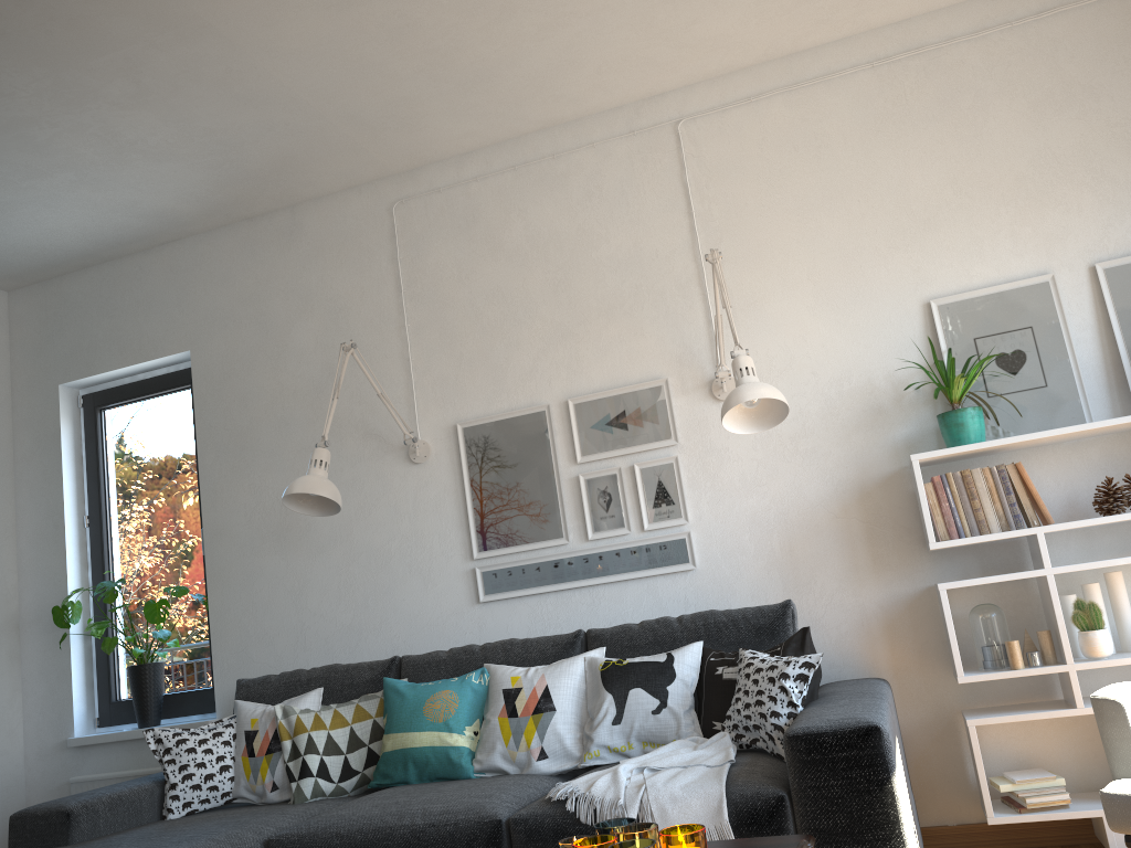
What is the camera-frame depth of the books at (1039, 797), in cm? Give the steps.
Edges: (1008, 796), (1066, 791)
Actual span parallel to the image plane ~ 17.3 cm
Span in the image = sqrt((1066 - 1008)**2 + (796 - 791)**2) = 58 px
Focal length ~ 980 px
Depth = focal length * actual span / span in the image = 980 * 17.3 / 58 = 292.3 cm
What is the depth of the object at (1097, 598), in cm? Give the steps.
Edges: (1093, 582), (1110, 652)
Actual span parallel to the image plane ~ 21.7 cm
Span in the image = sqrt((1110 - 1093)**2 + (652 - 582)**2) = 72 px
Depth = focal length * actual span / span in the image = 980 * 21.7 / 72 = 295.4 cm
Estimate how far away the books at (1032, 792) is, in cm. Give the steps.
Edges: (1005, 793), (1066, 790)
Actual span parallel to the image plane ~ 18.0 cm
Span in the image = sqrt((1066 - 1005)**2 + (793 - 790)**2) = 61 px
Depth = focal length * actual span / span in the image = 980 * 18.0 / 61 = 289.2 cm
